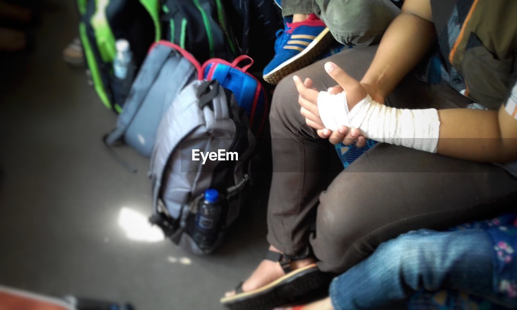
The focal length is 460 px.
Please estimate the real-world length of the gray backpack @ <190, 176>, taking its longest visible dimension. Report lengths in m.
0.46 m.
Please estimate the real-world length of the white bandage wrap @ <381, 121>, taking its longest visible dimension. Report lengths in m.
0.24 m.
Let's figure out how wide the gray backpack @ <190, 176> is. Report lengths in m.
0.27 m.
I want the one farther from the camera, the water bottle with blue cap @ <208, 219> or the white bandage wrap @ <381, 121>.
The water bottle with blue cap.
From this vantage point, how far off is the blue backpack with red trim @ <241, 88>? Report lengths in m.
1.20 m.
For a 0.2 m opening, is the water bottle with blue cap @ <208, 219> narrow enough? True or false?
True.
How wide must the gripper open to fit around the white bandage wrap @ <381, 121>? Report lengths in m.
0.07 m.
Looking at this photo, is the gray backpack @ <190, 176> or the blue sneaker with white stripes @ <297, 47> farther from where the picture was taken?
The gray backpack.
